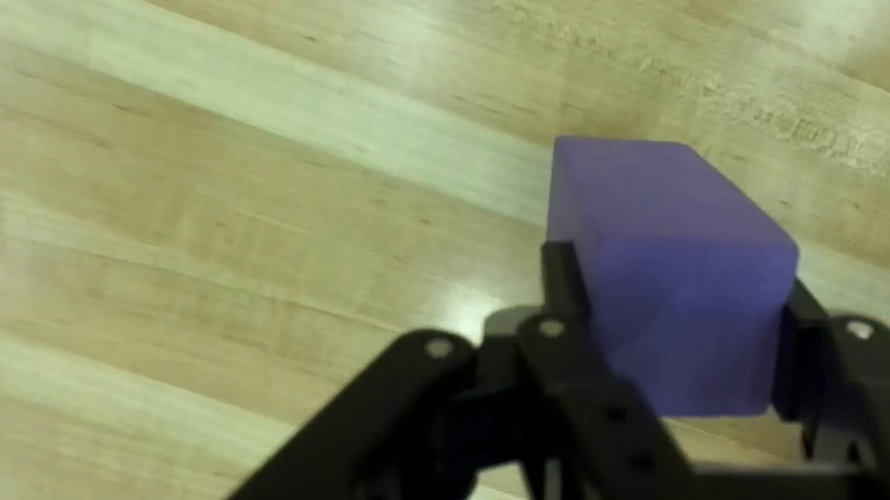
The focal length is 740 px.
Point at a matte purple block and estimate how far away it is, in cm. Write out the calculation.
Pixel: (686, 257)
Opposite edges: (584, 274), (792, 285)
Size in pixels = √((792 - 584)² + (285 - 274)²) = 208 px
Real size ≈ 3.9 cm
Depth = focal length · real size / size in pixels = 740 · 3.9 / 208 = 13.9 cm
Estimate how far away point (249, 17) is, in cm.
22.4
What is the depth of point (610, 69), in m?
0.226
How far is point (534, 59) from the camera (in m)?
0.226
